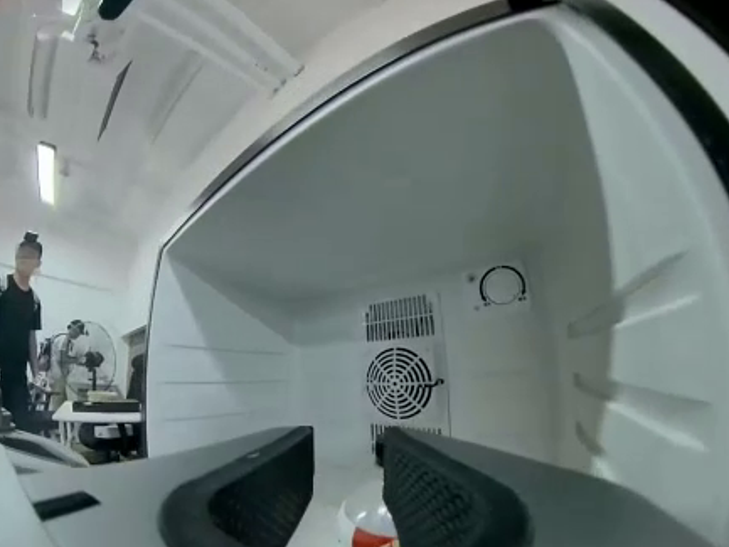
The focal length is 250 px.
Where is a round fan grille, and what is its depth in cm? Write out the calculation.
Pixel: (399, 382)
Edge pixels: (369, 366), (429, 400)
Span in pixels = sqrt((429 - 369)^2 + (400 - 366)^2) = 69 px
Real span ≈ 8.2 cm
Depth = focal length * real span / span in pixels = 250 * 8.2 / 69 = 29.7 cm
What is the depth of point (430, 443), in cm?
8.7
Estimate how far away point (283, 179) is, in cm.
16.1
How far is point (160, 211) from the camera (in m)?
2.643
